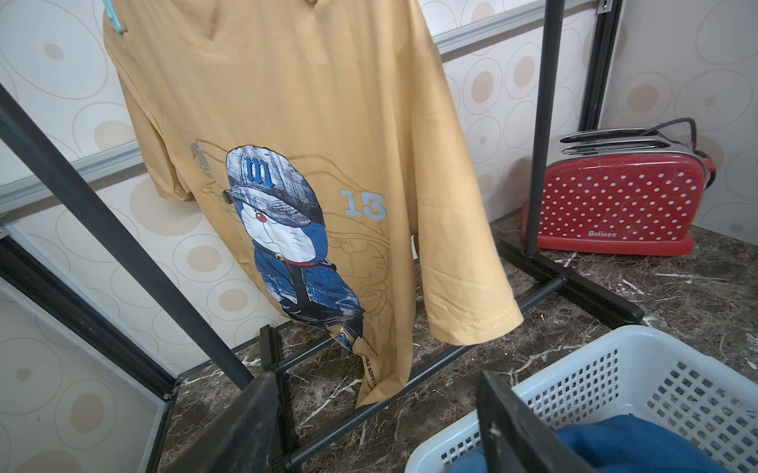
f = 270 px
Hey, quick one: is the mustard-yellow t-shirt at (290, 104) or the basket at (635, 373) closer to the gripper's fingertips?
the mustard-yellow t-shirt
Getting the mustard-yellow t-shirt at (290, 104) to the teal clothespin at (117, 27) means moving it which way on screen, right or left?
left
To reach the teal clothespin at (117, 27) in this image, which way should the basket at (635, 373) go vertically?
up
